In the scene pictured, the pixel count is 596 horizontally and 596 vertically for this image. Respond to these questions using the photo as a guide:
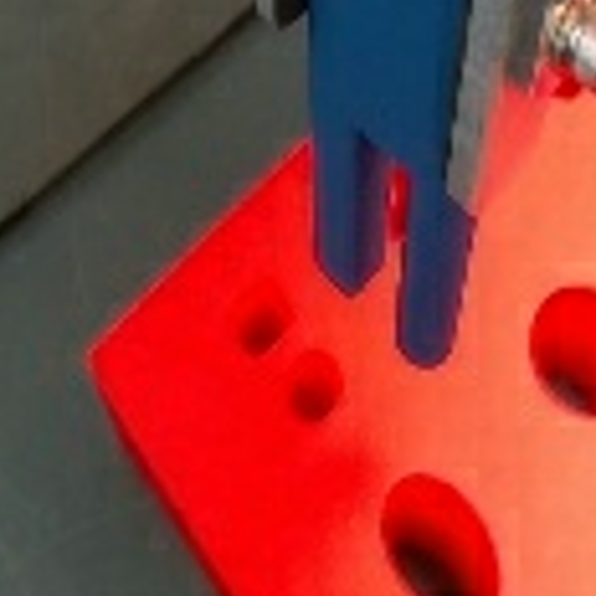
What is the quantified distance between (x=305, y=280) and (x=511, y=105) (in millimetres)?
145

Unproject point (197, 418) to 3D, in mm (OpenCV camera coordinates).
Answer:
(-30, 27, 249)

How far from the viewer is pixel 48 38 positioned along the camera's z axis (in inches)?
12.93

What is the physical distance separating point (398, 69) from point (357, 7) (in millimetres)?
11

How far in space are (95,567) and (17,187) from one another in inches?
4.78

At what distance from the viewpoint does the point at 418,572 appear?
0.866ft

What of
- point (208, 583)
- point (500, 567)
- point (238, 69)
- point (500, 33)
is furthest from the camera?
point (238, 69)

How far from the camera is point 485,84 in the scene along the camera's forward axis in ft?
0.40

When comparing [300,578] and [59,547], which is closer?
[300,578]

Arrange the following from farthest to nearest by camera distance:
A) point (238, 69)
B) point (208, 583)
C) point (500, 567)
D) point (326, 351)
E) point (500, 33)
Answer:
point (238, 69), point (208, 583), point (326, 351), point (500, 567), point (500, 33)

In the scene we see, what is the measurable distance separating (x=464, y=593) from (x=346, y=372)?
0.06 m

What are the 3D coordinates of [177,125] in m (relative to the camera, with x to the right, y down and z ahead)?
(-0.053, -0.057, 0.354)

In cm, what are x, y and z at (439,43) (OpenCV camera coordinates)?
(2.3, -3.1, 12.9)

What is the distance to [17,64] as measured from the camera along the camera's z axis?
0.32 m

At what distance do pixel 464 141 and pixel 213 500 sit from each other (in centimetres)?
13.6

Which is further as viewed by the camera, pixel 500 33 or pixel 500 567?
pixel 500 567

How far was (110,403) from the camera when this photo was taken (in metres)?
0.26

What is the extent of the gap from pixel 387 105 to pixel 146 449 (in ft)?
0.43

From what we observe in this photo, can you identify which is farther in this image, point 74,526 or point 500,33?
point 74,526

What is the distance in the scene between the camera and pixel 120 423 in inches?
10.37

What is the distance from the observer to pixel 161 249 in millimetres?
330

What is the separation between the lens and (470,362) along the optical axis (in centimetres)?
25.2

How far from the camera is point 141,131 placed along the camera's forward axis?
1.158 feet
